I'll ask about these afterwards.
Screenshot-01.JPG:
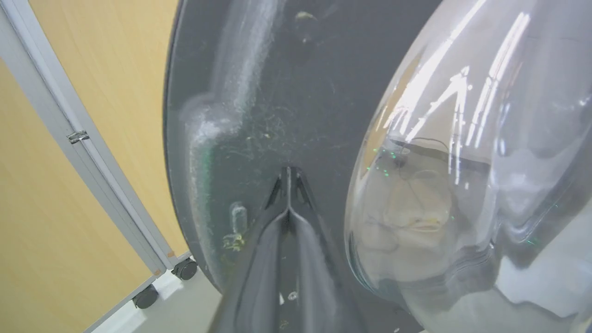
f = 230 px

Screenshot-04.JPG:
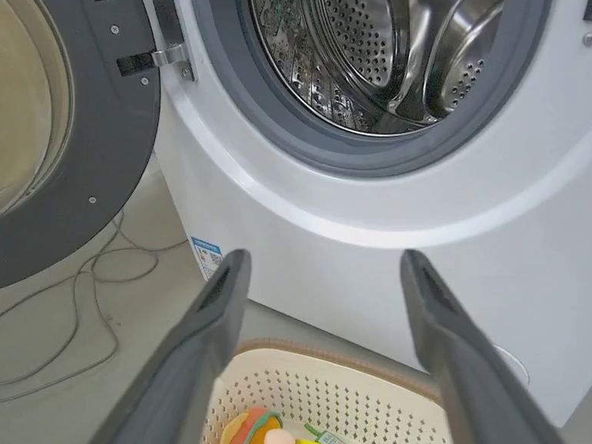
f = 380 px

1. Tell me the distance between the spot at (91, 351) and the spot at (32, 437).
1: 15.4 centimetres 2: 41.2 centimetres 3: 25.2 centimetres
1
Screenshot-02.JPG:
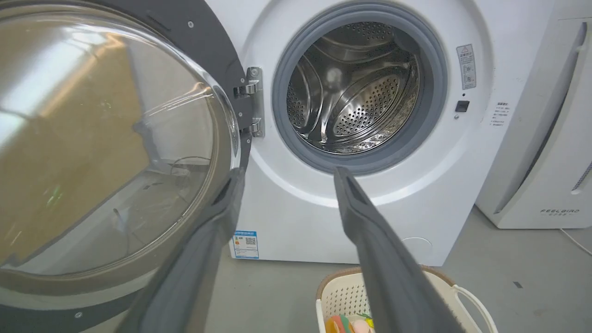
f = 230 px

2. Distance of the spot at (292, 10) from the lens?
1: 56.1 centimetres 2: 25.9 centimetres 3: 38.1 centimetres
3
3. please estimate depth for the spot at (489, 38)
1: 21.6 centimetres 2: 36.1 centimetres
2
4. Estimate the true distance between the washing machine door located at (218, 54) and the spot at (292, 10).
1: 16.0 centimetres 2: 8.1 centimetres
1
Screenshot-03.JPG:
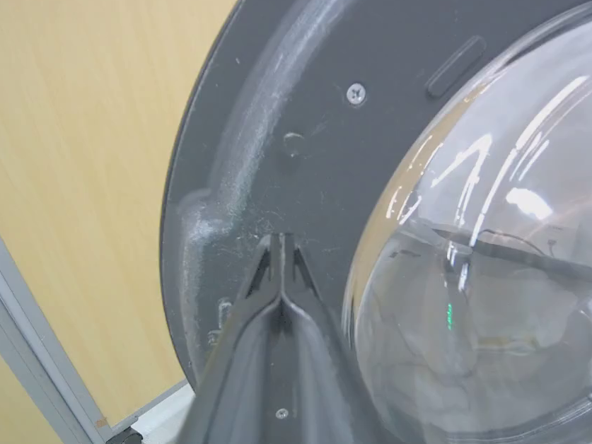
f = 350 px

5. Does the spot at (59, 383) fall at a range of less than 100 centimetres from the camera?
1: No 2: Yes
2
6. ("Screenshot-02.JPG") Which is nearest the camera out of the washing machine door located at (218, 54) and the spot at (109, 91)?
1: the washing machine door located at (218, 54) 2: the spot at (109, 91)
2
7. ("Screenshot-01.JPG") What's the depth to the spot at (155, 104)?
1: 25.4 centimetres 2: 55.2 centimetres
2
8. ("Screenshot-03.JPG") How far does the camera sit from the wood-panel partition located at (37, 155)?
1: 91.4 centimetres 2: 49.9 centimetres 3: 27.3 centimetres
2
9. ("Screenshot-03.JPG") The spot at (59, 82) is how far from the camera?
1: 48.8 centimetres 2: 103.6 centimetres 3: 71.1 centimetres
1
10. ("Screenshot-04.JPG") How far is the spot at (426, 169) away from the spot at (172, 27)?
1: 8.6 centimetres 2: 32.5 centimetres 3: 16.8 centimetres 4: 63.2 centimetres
2
